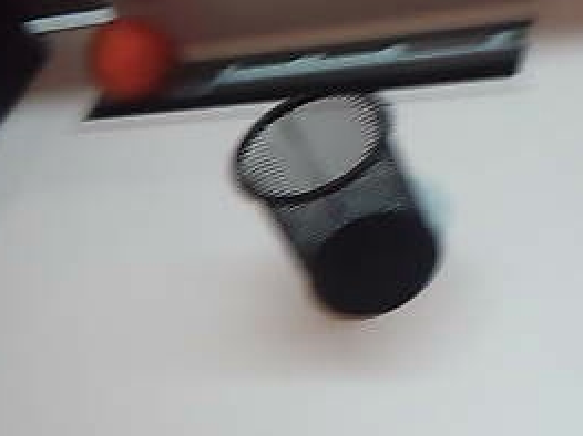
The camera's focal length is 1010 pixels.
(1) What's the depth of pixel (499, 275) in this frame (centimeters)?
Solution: 54.4 centimeters from the camera.
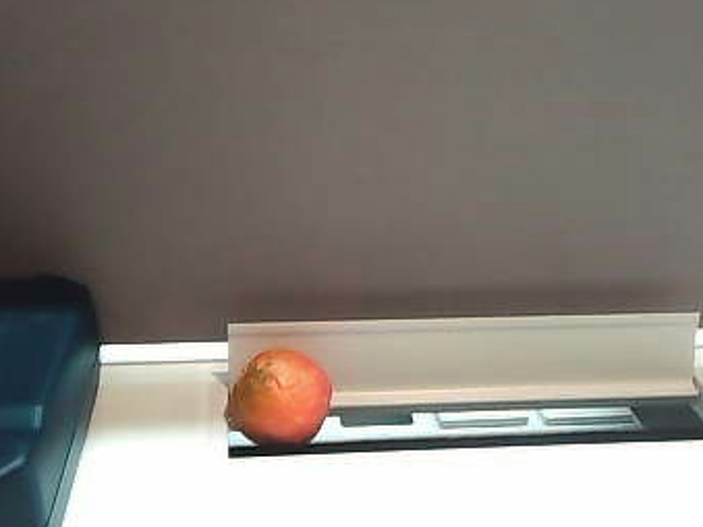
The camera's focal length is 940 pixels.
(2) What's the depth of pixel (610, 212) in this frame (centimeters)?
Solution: 73.3 centimeters from the camera.
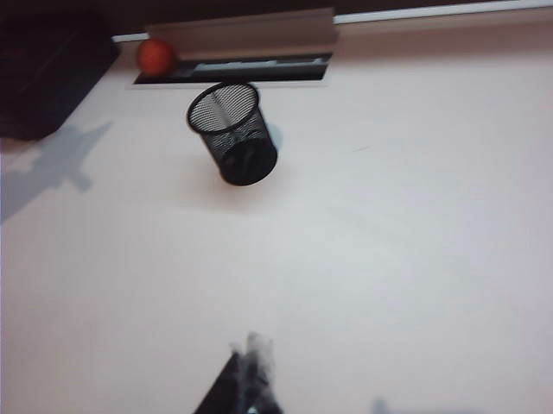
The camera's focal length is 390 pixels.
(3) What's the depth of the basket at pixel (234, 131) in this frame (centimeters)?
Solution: 44.4 centimeters from the camera.
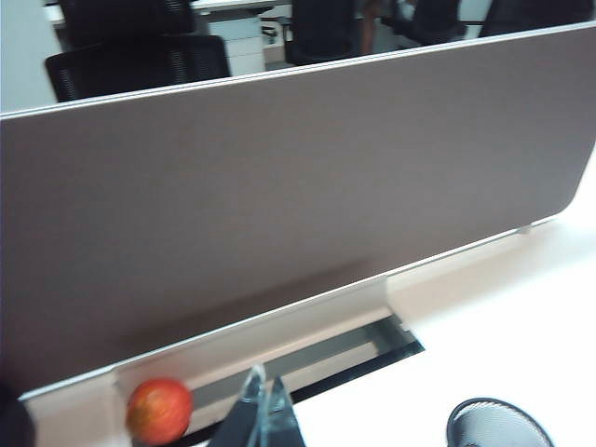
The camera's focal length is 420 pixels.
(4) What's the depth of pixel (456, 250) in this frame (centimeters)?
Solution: 72.5 centimeters from the camera.
